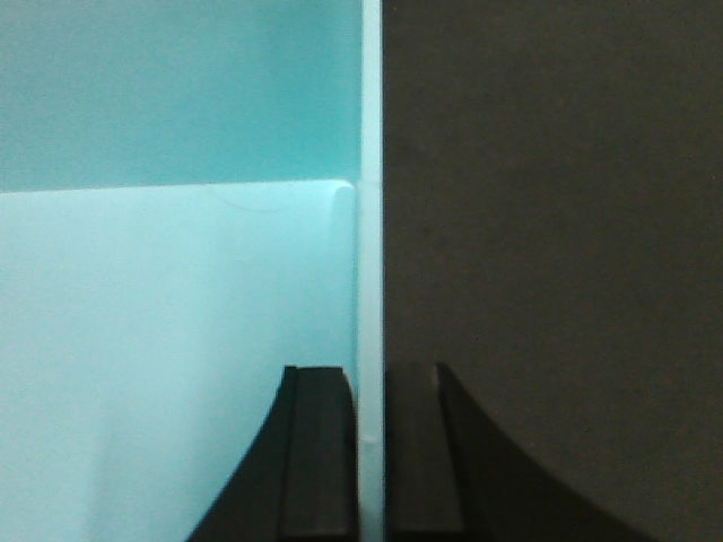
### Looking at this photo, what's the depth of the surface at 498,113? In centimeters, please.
About 64.4 centimeters.

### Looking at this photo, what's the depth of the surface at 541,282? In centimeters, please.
About 50.8 centimeters.

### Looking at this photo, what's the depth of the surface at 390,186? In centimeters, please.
About 57.6 centimeters.

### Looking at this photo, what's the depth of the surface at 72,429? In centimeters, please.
About 20.8 centimeters.

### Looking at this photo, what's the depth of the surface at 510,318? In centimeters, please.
About 48.7 centimeters.

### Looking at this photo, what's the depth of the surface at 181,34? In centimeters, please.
About 19.7 centimeters.

